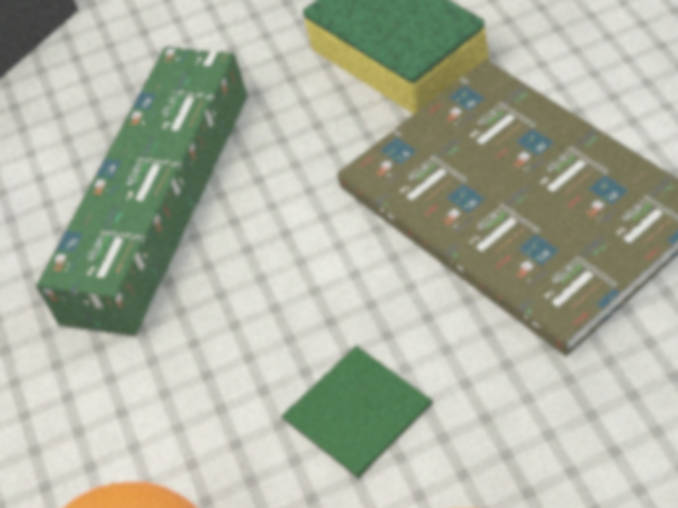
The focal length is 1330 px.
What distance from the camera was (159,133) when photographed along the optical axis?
749 millimetres

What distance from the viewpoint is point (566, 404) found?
0.636m

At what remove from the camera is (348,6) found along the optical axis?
79.5 cm

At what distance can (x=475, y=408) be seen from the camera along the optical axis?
0.644m

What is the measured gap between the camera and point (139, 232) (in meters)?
0.704

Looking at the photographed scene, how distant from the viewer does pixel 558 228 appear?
27.11 inches

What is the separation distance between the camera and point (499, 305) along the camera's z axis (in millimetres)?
677

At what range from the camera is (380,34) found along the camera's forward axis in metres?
0.775
